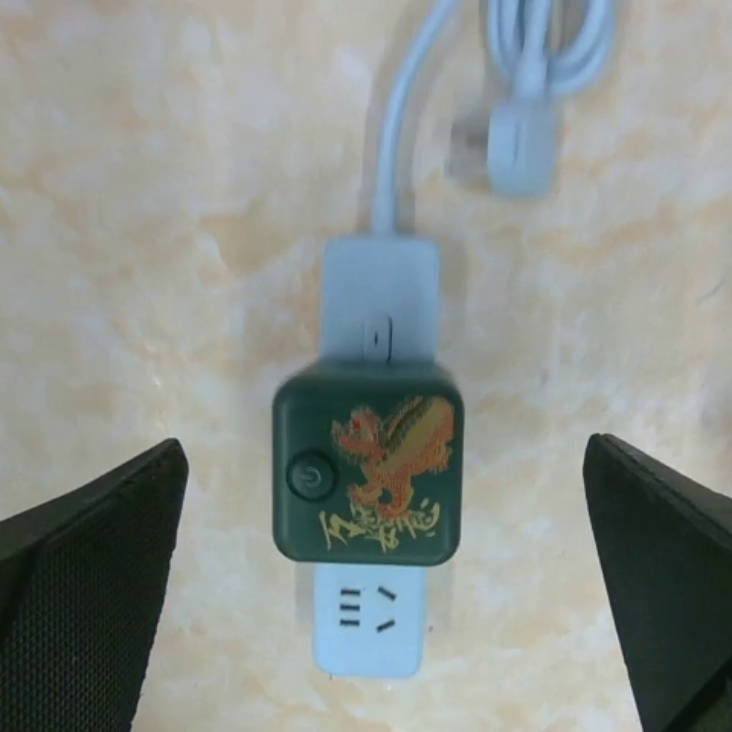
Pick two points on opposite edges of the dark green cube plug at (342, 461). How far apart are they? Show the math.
Physical size ≈ 5.5 cm
Opposite edges: (273, 460), (461, 465)
Size in pixels = sqrt((461 - 273)^2 + (465 - 460)^2) = 188 px
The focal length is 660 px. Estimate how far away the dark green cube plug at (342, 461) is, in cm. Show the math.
Depth = focal length * physical size / size in pixels = 660 * 5.5 / 188 = 19.3 cm
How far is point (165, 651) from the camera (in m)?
0.29
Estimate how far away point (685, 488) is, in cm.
11.3
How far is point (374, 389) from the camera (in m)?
0.19
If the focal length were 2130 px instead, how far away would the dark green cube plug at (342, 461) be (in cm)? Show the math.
Depth = focal length * physical size / size in pixels = 2130 * 5.5 / 188 = 62.3 cm
